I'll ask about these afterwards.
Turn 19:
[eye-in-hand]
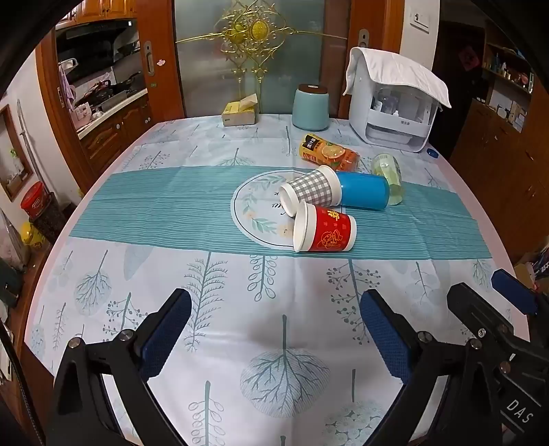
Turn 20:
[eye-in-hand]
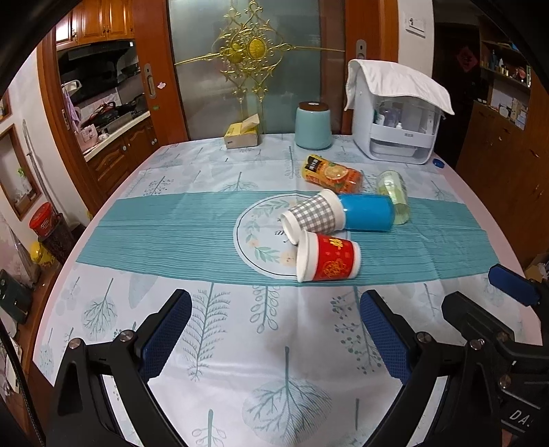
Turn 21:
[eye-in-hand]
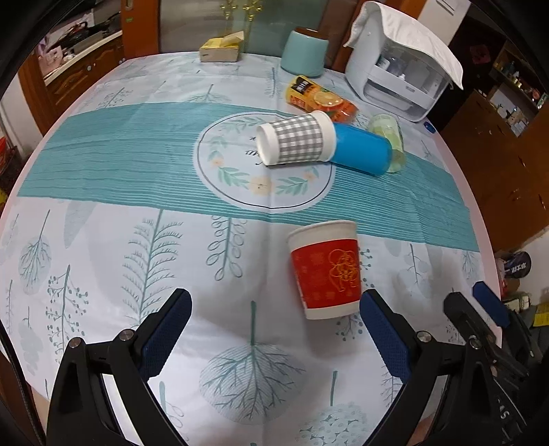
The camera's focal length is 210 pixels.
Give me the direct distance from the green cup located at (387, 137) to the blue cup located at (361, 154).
8.8 cm
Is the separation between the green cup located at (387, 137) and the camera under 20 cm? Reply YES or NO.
NO
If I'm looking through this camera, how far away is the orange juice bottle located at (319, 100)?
30.0 cm
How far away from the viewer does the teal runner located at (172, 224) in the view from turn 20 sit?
39.4 cm
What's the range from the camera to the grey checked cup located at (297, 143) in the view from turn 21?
22.9 cm
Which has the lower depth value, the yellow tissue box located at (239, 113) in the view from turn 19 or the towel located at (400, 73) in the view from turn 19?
The towel
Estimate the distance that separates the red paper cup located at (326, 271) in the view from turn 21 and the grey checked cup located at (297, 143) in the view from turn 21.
15.1 cm
